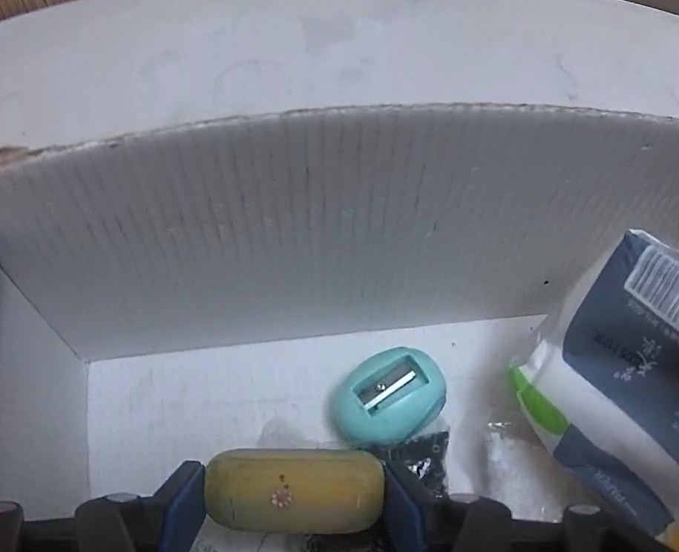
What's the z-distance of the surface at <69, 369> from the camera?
6.7in

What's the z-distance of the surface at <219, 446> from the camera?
7.0in

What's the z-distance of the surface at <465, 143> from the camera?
5.0in

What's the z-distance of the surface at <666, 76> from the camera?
12.1in

